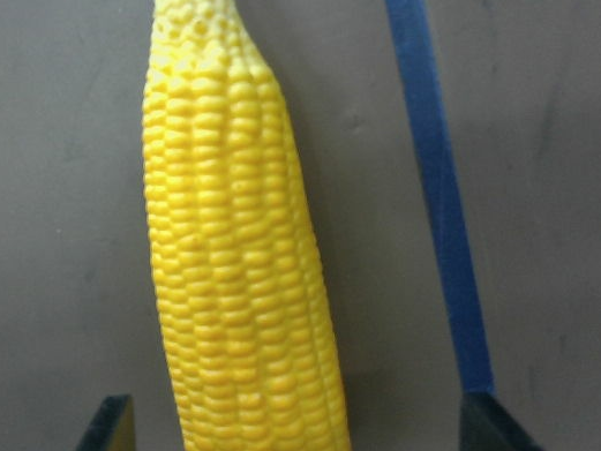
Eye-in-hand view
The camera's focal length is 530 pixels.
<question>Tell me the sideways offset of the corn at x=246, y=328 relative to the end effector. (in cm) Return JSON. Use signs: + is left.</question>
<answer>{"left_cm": 1.4}</answer>
